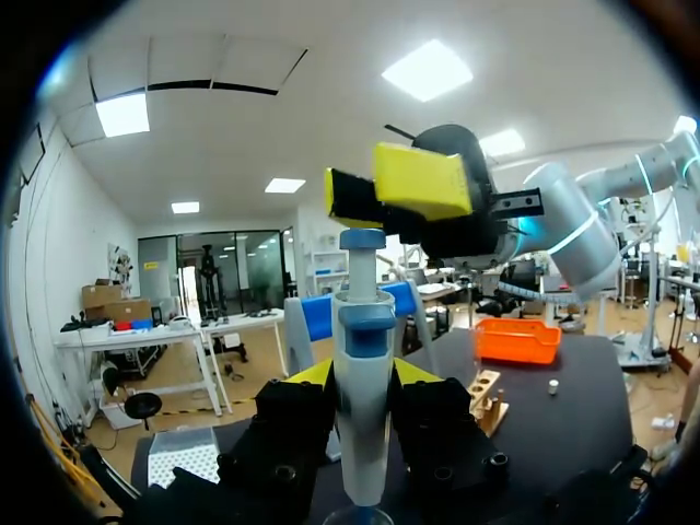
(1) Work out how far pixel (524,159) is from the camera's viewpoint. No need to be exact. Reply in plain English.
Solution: Along the camera's viewing axis, pixel (524,159) is 2.8 m out.
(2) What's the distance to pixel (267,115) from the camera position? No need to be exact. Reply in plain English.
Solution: Pixel (267,115) appears at a camera distance of 1.8 m.
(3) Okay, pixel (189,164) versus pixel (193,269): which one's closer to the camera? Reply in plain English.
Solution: Measured from the camera, the closer of pixel (189,164) and pixel (193,269) is pixel (189,164).
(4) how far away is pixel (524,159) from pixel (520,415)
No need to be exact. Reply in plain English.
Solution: Pixel (520,415) and pixel (524,159) are 4.0 m apart.
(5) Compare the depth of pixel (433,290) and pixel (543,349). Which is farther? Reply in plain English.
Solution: Of pixel (433,290) and pixel (543,349), the camera is farther from pixel (433,290).
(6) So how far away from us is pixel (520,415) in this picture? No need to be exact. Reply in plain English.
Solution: Pixel (520,415) appears at a camera distance of 0.3 m.
